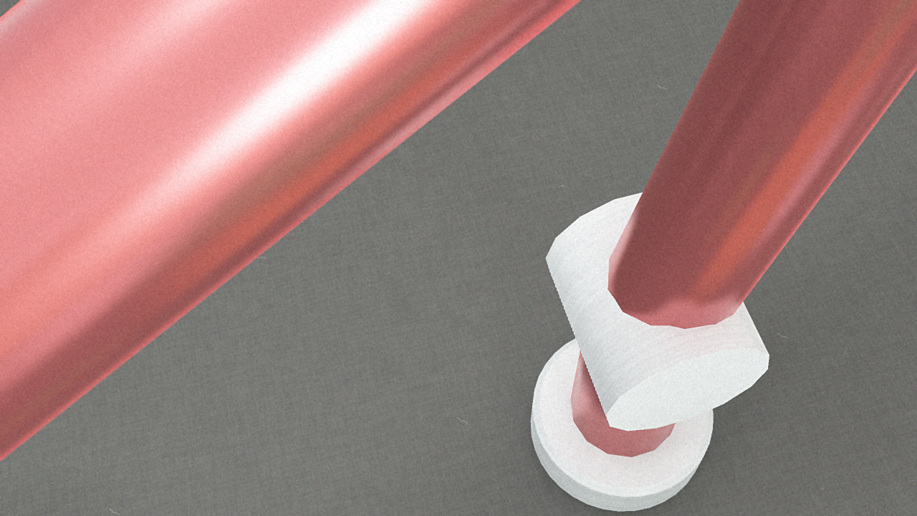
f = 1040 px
Which has the lower depth value, the surface at (457, 160) or the surface at (366, 91)? Tell me briefly. -> Closer: the surface at (366, 91)
From the camera, how far is the surface at (39, 415)? In cm, please. Tell me briefly. -> Roughly 19.1 cm.
Need to know the nearer one: the surface at (627, 383) or the surface at (537, 449). Tell me briefly. -> The surface at (627, 383), I think.
Kindly provide the distance between the surface at (795, 492) and the surface at (457, 160). In cm, please. Tell me briefly. -> About 31.5 cm.
